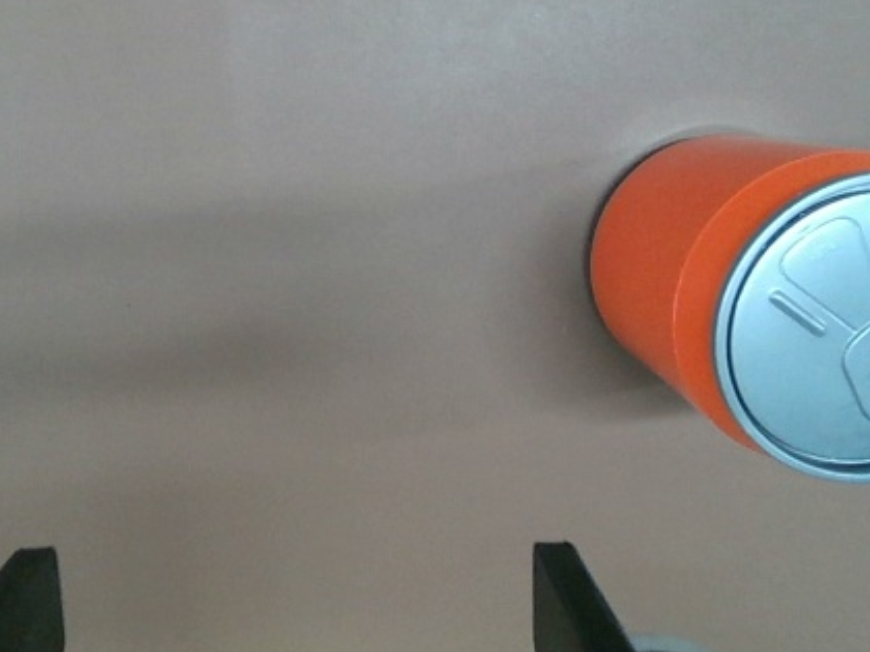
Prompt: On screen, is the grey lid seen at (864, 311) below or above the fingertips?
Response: above

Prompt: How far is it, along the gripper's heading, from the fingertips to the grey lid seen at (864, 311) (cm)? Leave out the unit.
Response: 24.3

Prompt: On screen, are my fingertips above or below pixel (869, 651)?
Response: above

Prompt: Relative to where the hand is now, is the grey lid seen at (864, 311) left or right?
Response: right

